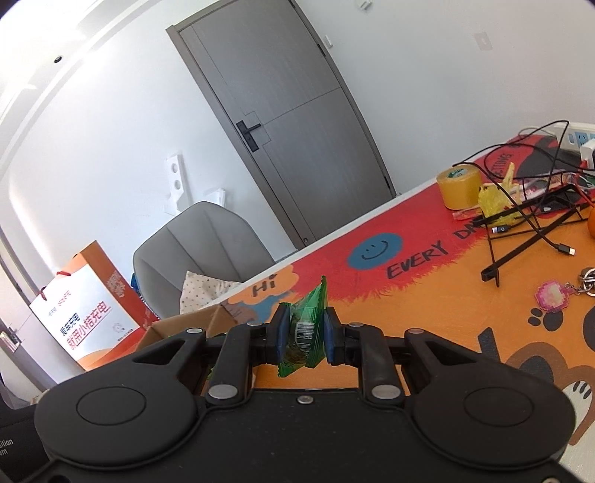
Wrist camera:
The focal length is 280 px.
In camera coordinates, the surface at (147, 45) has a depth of 1.353 m.
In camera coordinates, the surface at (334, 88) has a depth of 1.703 m.
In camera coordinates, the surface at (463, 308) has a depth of 0.263 m.
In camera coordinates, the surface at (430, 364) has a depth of 0.066 m.
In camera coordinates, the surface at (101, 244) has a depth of 1.839 m.
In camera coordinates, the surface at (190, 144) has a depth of 1.708 m.
